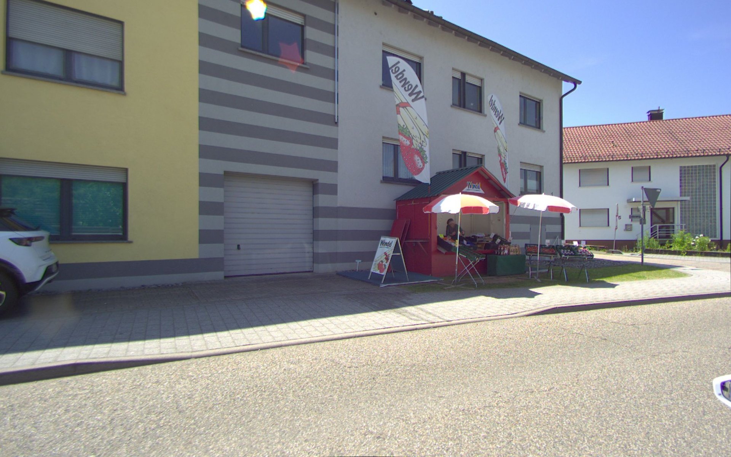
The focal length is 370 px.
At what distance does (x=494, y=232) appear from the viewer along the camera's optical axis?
12028mm

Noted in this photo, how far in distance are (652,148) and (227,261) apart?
93.5 ft

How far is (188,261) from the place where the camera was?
8264 mm

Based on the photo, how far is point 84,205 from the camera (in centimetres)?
748

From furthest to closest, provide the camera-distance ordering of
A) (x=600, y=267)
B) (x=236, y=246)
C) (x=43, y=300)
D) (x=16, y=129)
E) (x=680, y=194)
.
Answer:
1. (x=680, y=194)
2. (x=600, y=267)
3. (x=236, y=246)
4. (x=16, y=129)
5. (x=43, y=300)

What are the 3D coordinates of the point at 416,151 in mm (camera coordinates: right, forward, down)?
(1274, 9914, -2020)

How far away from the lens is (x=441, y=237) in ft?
33.8

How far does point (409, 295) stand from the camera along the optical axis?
288 inches

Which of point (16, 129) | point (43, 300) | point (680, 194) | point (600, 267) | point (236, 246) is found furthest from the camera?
point (680, 194)

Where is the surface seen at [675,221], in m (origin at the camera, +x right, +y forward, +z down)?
(20.56, 25.10, -0.60)

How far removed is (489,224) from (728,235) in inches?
897

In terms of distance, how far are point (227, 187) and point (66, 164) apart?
10.1ft

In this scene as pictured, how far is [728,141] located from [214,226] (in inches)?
1244

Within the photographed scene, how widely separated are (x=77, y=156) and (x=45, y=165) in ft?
1.76

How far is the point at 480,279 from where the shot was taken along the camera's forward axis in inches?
376

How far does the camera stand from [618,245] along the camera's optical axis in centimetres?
2603

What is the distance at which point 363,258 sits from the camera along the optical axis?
1090 cm

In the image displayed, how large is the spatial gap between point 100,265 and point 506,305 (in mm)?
7878

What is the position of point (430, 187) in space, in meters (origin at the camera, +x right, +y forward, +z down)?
(1.67, 10.14, -1.13)

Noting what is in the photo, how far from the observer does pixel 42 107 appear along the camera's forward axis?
6.93m

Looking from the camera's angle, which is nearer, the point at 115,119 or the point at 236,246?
the point at 115,119

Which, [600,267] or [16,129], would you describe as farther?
[600,267]

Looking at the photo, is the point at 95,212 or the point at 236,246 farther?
the point at 236,246
